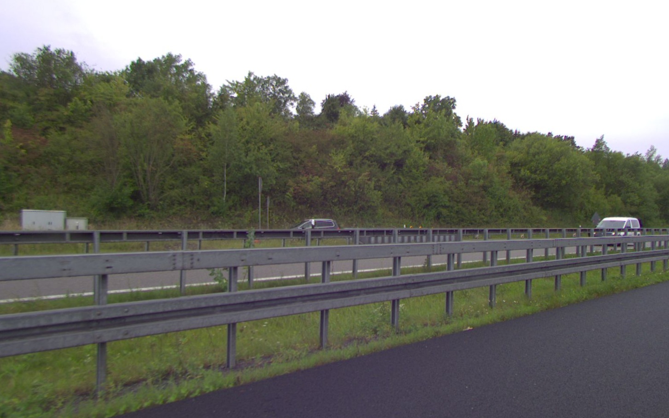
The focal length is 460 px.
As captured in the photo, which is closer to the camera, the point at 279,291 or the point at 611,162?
the point at 279,291

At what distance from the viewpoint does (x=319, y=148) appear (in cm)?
4705

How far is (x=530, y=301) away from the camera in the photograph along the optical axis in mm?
8462

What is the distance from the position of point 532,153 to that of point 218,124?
45.6 m

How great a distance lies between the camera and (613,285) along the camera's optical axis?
10.2 metres

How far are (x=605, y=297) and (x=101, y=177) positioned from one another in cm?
3500

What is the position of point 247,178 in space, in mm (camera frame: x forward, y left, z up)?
(38336, 7231, 2428)

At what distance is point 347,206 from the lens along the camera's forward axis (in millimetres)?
42427

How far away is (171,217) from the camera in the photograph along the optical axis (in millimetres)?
36332

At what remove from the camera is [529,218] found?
54.4 m

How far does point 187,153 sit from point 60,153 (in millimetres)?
9881

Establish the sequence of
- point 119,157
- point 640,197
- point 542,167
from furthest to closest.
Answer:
1. point 640,197
2. point 542,167
3. point 119,157

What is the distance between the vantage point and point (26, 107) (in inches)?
1600

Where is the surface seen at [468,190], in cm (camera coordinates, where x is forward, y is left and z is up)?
(4933, -1453, 186)

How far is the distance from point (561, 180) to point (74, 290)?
6087 cm

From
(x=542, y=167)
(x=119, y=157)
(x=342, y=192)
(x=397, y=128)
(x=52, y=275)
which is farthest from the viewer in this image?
(x=542, y=167)

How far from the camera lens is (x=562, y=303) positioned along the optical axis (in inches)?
335

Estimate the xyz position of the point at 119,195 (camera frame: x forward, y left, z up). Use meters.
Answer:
(34.41, 16.02, 0.95)

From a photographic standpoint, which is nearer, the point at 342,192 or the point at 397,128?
the point at 342,192

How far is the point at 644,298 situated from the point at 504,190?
44.4 metres

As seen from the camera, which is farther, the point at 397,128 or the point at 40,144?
the point at 397,128

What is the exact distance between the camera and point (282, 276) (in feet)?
32.8

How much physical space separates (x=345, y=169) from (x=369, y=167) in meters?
3.40
